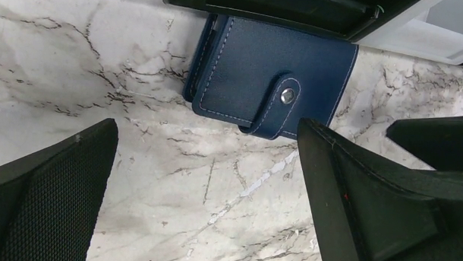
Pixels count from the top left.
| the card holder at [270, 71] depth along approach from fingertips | 43 mm |
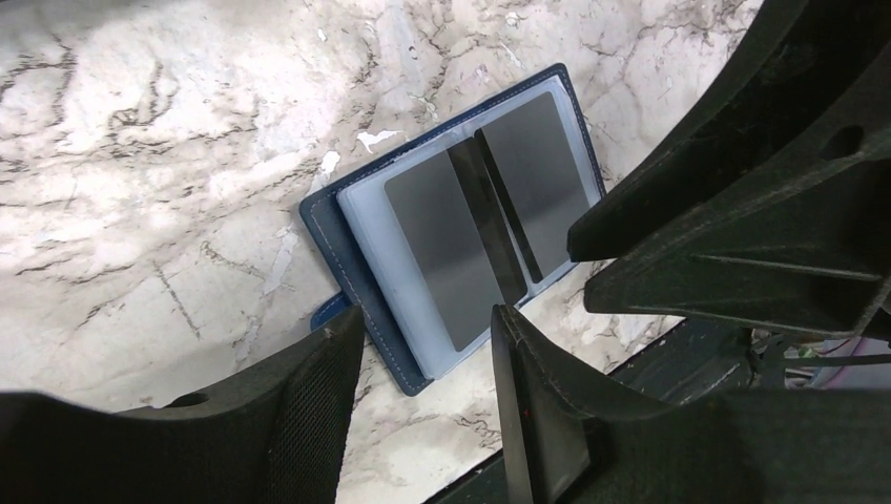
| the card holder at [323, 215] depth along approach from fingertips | 49 mm |
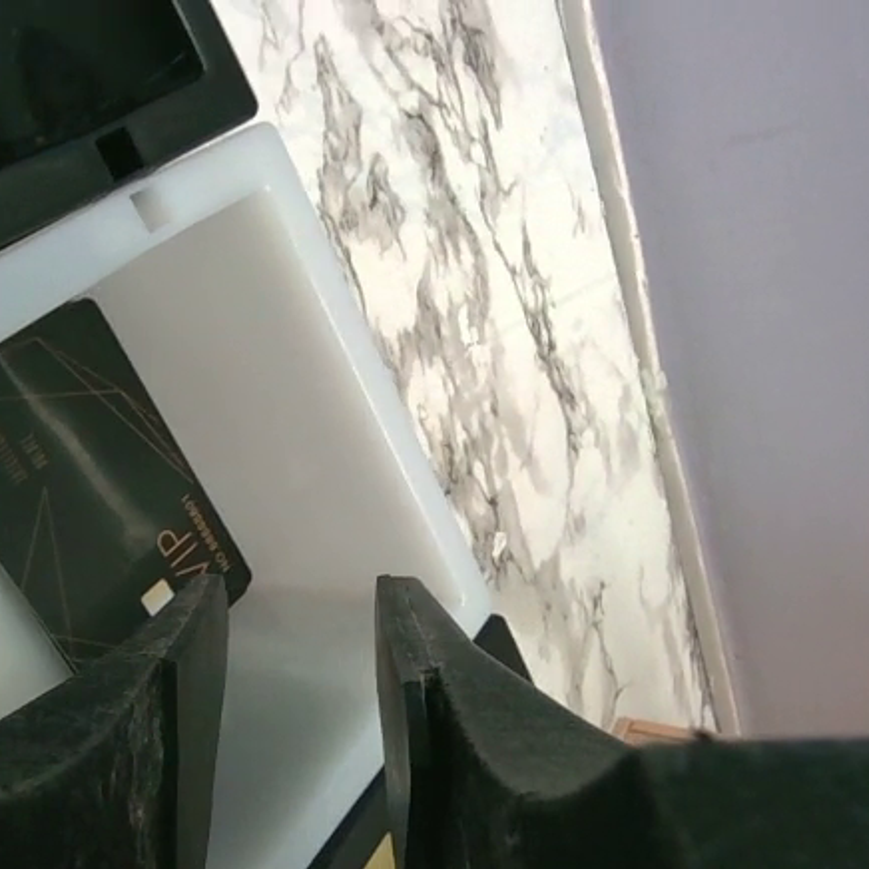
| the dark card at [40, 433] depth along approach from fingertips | 59 mm |
